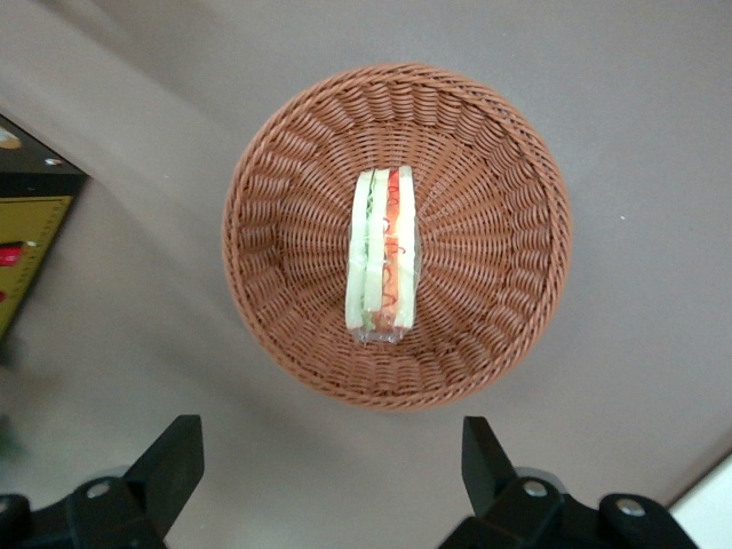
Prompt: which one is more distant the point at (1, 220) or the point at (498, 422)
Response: The point at (498, 422)

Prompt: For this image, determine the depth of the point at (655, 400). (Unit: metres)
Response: 0.435m

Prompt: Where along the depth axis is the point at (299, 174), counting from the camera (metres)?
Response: 0.407m

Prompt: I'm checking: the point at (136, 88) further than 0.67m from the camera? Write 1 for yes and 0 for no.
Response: 0

